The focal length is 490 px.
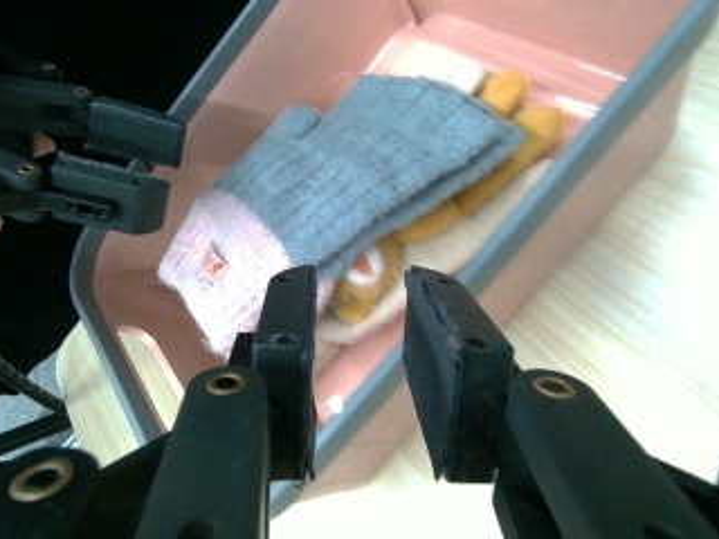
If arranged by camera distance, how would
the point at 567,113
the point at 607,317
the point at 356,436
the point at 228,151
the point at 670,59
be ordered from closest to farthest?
the point at 670,59, the point at 356,436, the point at 607,317, the point at 567,113, the point at 228,151

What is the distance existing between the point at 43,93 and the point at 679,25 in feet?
0.743

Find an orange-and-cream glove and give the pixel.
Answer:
(533, 131)

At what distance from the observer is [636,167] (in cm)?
21.0

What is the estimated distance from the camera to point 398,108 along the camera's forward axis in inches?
8.95

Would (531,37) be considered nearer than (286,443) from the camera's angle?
No

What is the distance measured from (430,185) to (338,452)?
0.109m

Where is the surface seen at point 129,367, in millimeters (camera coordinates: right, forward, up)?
(-111, 225, -47)

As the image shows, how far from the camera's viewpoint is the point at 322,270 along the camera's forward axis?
19.7cm

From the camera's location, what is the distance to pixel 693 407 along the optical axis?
0.628 feet

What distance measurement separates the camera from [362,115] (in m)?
0.236

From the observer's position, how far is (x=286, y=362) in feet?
0.235

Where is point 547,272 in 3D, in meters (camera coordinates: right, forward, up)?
(0.080, 0.220, -0.001)

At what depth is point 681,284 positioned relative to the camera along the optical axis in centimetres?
20.6

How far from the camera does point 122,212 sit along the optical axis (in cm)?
17.1

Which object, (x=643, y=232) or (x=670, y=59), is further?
(x=643, y=232)

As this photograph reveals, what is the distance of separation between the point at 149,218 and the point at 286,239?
0.053 metres

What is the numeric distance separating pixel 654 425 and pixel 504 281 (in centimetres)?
8.2
